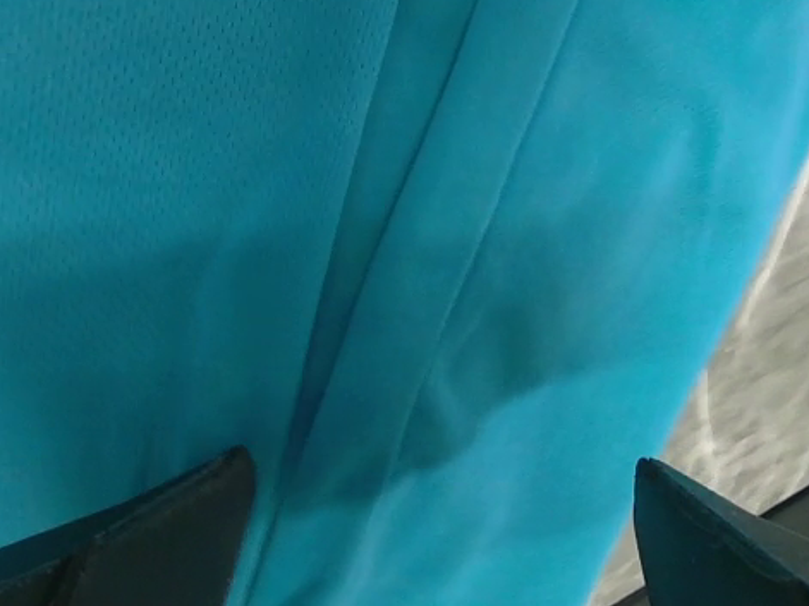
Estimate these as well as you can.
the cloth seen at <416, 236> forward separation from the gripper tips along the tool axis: 0.034m
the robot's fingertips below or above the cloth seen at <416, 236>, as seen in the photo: below
